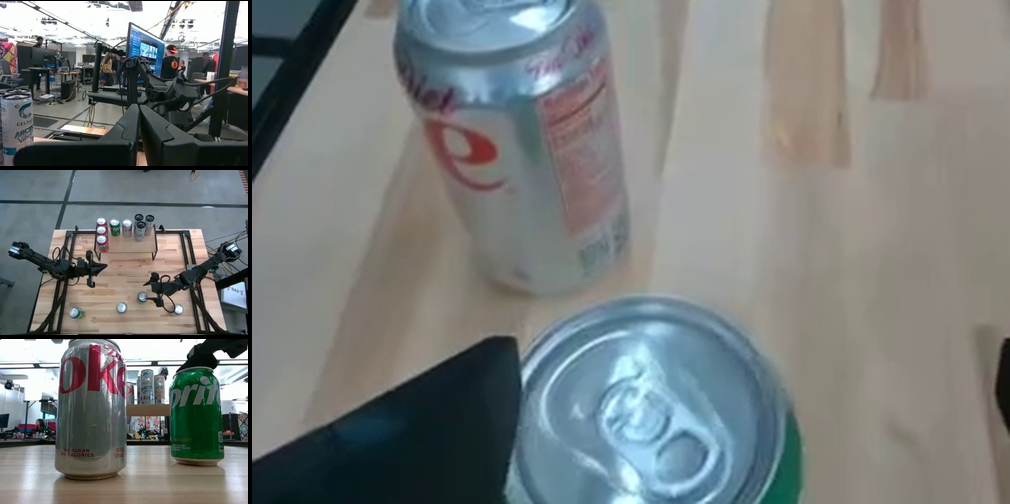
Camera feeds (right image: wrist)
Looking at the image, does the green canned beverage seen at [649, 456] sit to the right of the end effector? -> No.
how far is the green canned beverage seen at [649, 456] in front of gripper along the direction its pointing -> Looks like 0.7 inches.
